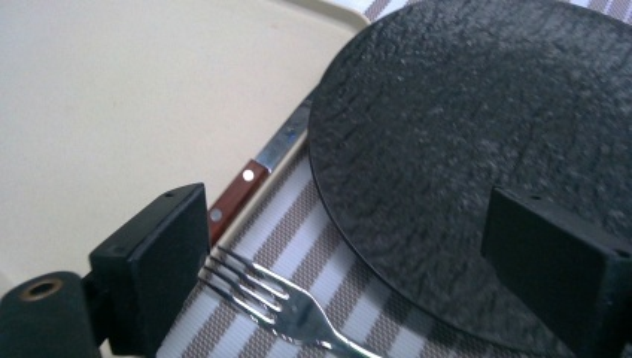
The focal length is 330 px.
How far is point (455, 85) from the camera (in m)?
0.19
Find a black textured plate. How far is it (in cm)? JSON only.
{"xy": [473, 99], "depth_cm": 18.9}
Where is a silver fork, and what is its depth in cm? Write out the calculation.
Location: (277, 303)
Edge pixels: (278, 334), (302, 290)
Apparent span = sqrt((302 - 278)**2 + (334 - 290)**2) = 50 px
Physical span ~ 2.3 cm
Distance = focal length * physical span / apparent span = 330 * 2.3 / 50 = 15.2 cm
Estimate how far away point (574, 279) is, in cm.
6.6
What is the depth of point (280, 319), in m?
0.15
